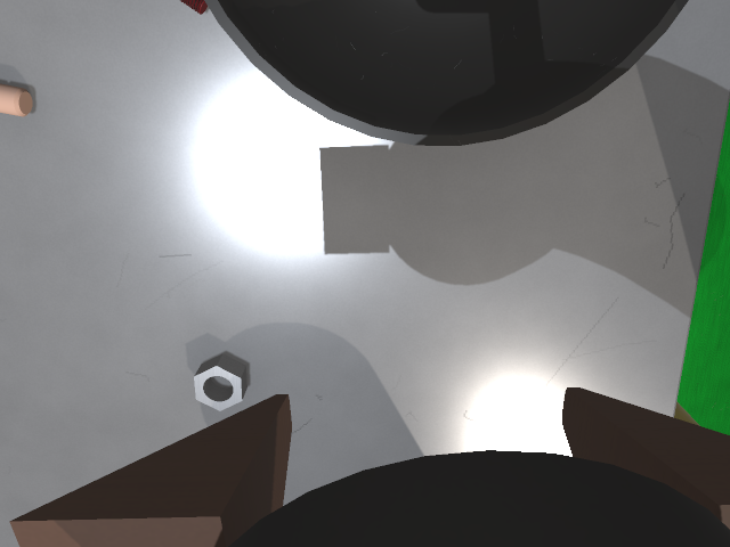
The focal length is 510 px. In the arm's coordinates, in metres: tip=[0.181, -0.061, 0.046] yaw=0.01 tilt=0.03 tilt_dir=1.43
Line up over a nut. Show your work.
Nut: at (217, 392)
Spot straight below the gripper: (399, 250)
Gap right in the image ≈ -0.079 m
Gap up in the image ≈ -0.060 m
Image right, in the arm's axes = (cos(yaw), sin(yaw)) = (cos(0.01), sin(0.01)) = (1.000, 0.010)
Image up, in the arm's axes = (-sin(yaw), cos(yaw)) = (-0.010, 1.000)
Move = gap right · image right + gap up · image up = -0.079 · (1.000, 0.010) + (-0.060) · (-0.010, 1.000) = (-0.078, -0.061) m
New position = tip + move = (0.181, -0.061) + (-0.078, -0.061) = (0.103, -0.122) m
Distance to move = √((-0.078)² + (-0.061)²) = 0.099 m
Lined up to begin with (within 0.02 m)? 0.099 ≥ 0.02, so no
